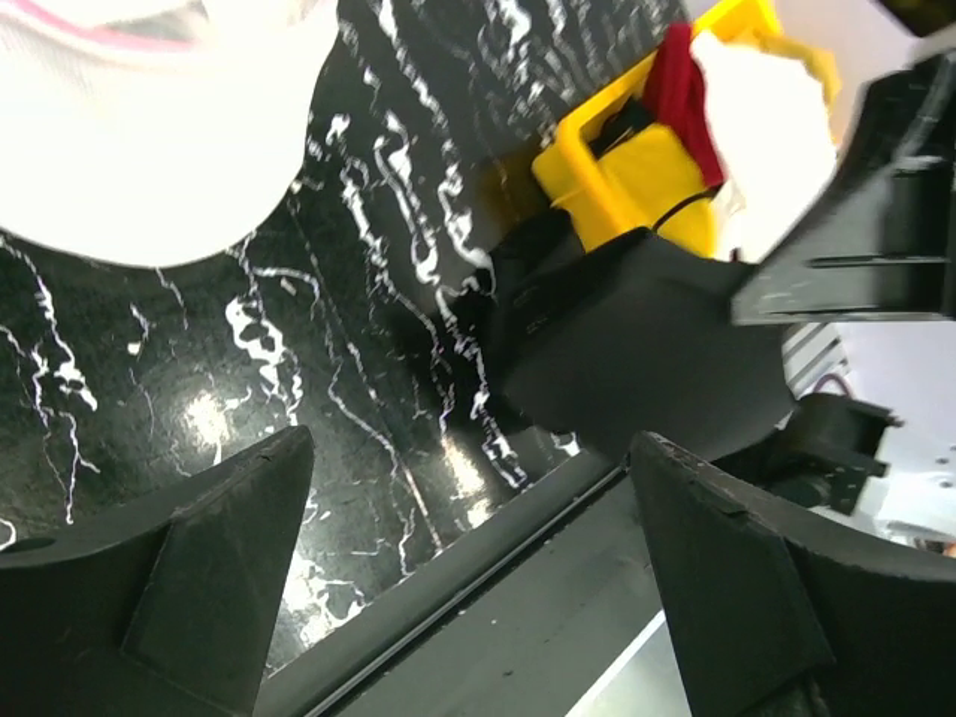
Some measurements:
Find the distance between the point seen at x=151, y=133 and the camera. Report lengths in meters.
~0.243 m
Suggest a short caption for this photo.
Robot gripper over a marble-look surface
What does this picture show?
A robot gripper's view of a dark, white-veined marble-look surface, with a white item with a pink line at the upper left, a yellow container holding things at the upper right, and black robot parts in view.
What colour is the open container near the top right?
The container is yellow.
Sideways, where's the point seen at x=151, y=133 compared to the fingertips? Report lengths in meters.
left: 0.137 m
